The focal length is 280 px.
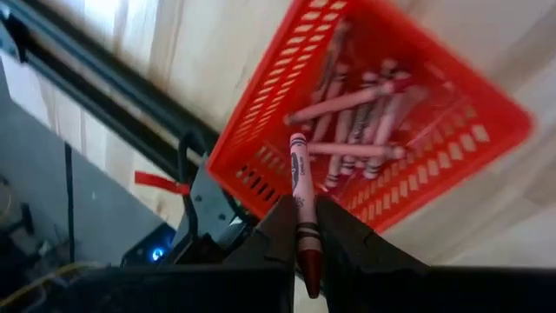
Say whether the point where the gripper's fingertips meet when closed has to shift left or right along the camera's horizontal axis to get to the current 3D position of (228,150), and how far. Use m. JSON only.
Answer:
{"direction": "left", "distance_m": 0.046}

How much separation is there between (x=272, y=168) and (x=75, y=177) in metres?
2.662

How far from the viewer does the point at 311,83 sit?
19.7cm

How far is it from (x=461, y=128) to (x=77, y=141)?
441mm

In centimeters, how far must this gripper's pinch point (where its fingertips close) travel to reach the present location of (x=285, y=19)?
8.5

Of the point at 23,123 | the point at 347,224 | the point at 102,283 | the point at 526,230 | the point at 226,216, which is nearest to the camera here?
the point at 102,283

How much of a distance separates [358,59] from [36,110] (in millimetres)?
445

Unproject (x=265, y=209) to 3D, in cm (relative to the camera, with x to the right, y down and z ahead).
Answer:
(-1.1, 3.8, 21.1)

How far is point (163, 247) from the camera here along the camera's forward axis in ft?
5.336

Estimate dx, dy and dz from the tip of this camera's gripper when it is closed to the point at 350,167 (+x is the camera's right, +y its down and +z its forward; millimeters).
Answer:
(42, -13, 98)

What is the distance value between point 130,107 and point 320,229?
26.9cm

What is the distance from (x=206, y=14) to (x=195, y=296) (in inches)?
8.61

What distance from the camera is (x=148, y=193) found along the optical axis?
14.53 inches

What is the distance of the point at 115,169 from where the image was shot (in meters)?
0.374

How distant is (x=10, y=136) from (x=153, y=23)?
3135mm

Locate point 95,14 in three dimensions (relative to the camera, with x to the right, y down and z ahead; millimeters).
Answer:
(-171, -133, 257)

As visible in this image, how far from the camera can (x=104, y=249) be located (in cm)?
279.3

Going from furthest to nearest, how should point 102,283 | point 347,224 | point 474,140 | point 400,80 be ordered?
1. point 400,80
2. point 474,140
3. point 347,224
4. point 102,283

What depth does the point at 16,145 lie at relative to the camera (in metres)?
2.483

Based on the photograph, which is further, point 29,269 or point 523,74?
point 29,269

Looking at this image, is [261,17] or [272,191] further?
[272,191]

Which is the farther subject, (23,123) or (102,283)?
(23,123)

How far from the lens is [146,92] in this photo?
0.256 meters

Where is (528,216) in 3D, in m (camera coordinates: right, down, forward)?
(0.162, 0.037, 0.181)

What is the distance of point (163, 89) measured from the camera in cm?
26.5

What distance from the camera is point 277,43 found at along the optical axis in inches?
5.25

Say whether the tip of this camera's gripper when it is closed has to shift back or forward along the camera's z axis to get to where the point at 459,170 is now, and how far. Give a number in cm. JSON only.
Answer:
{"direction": "forward", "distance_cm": 2.1}
